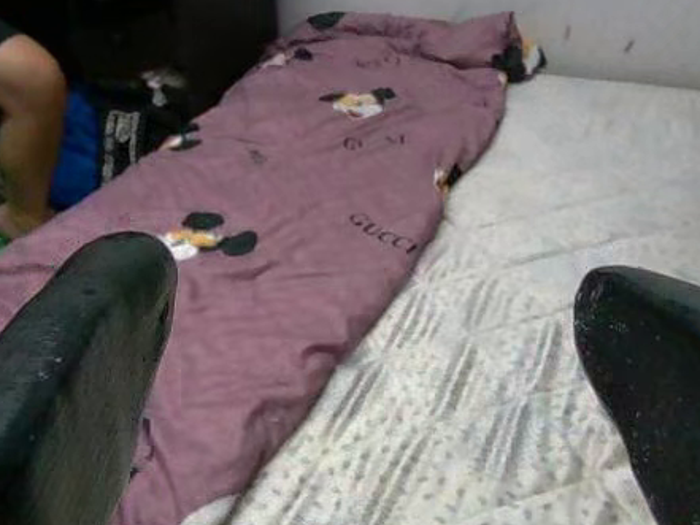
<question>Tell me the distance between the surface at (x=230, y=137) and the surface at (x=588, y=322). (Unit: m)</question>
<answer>Around 0.974 meters</answer>
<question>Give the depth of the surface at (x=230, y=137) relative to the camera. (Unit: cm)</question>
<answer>Around 102.4 centimeters</answer>
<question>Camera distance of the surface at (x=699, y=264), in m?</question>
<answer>Around 0.751 meters</answer>
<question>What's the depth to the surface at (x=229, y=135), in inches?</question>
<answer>Around 40.6 inches</answer>
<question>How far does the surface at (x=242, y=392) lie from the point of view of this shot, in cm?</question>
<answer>Around 56.1 centimeters</answer>
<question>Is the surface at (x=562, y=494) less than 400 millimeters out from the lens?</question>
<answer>No</answer>
